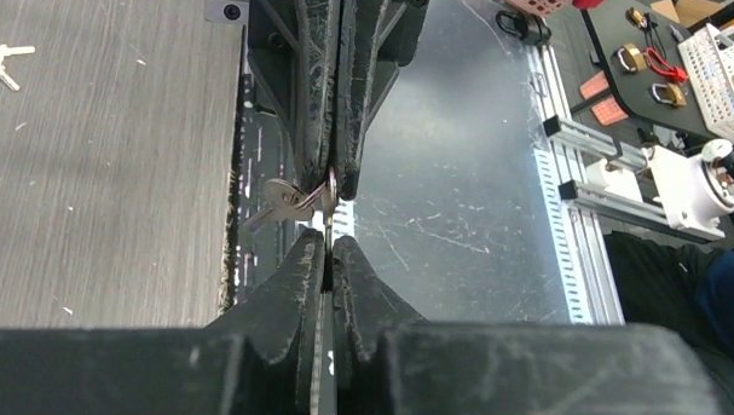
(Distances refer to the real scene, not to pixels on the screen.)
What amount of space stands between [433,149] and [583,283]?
11.48 inches

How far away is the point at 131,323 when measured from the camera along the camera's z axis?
391 mm

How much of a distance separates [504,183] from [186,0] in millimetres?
465

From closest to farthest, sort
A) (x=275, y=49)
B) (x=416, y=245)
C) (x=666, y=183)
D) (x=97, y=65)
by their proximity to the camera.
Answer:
(x=275, y=49), (x=97, y=65), (x=416, y=245), (x=666, y=183)

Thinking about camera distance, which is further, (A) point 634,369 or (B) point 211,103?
(B) point 211,103

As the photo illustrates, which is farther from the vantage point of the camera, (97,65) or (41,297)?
(97,65)

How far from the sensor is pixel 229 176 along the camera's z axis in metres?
0.48

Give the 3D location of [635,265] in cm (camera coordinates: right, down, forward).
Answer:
(48.9, 10.5, 99.3)

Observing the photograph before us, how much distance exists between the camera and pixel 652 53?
4.299 feet

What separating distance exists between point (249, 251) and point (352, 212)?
0.13m

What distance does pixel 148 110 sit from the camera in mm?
459

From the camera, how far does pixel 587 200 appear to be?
2.619 feet

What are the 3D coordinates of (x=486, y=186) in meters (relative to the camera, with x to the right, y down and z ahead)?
(0.157, -0.028, 0.702)

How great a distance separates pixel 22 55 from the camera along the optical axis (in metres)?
0.41

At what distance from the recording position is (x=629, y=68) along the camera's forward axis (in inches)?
46.22

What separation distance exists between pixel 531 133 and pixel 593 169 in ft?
0.45

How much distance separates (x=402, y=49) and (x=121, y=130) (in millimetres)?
338

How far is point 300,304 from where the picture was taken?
91 mm

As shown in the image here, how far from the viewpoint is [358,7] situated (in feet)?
0.41

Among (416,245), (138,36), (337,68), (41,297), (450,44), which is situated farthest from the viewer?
(450,44)

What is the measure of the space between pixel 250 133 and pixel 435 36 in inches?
14.75

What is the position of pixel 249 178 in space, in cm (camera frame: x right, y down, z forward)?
(-11.3, -2.8, 49.7)

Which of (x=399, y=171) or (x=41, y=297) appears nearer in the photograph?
(x=41, y=297)
